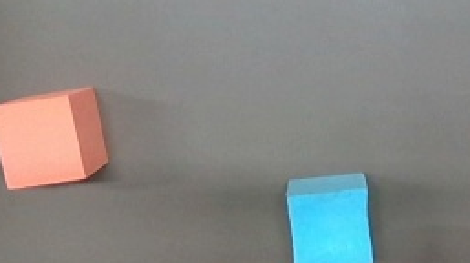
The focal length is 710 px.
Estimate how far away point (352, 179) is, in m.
0.552
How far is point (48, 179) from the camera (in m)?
0.518
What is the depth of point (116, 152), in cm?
57.5
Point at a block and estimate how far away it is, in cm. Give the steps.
Pixel: (50, 136)
Endpoints: (41, 96), (58, 184)
Span in pixels = √((58 − 41)² + (184 − 96)²) = 90 px
True span ≈ 6.5 cm
Depth = focal length × true span / span in pixels = 710 × 6.5 / 90 = 51.3 cm
